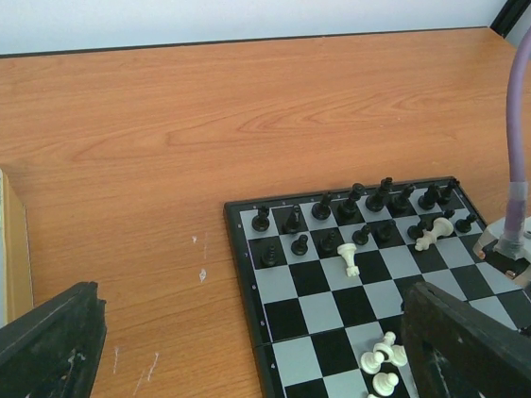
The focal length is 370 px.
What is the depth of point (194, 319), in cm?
31.8
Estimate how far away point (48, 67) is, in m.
0.511
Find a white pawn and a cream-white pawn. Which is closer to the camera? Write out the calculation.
White pawn: pixel (383, 383), depth ≈ 28.0 cm
Cream-white pawn: pixel (442, 225), depth ≈ 37.3 cm
Depths: 28.0 < 37.3
Answer: white pawn
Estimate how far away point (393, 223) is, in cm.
37.2
